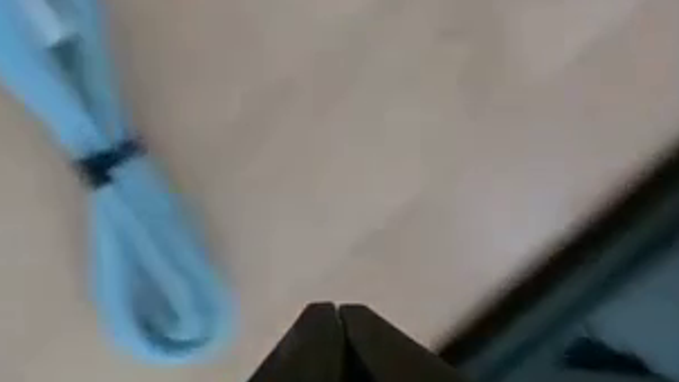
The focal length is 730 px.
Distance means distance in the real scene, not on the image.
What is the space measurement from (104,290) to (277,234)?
4.6 cm

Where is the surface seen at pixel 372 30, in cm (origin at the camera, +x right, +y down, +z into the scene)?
(0.7, -3.8, 17.7)

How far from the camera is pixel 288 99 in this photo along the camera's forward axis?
0.175 metres

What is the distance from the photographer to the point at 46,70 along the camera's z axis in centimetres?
13.5

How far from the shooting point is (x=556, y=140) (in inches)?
8.25

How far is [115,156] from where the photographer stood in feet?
0.491

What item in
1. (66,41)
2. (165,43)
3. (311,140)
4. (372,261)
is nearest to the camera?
(66,41)

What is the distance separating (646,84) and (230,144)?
0.118 metres

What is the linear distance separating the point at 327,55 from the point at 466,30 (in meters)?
0.037

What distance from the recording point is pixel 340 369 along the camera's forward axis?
81mm

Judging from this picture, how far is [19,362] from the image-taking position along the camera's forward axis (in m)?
0.175

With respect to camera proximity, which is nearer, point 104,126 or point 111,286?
point 104,126

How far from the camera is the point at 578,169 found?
0.710 feet

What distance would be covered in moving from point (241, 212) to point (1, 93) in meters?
0.064

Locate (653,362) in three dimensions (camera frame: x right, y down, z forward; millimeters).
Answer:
(103, 57, 254)

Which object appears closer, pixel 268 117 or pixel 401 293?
pixel 268 117

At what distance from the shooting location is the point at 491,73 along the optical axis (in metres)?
0.193

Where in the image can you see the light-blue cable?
(84, 158)
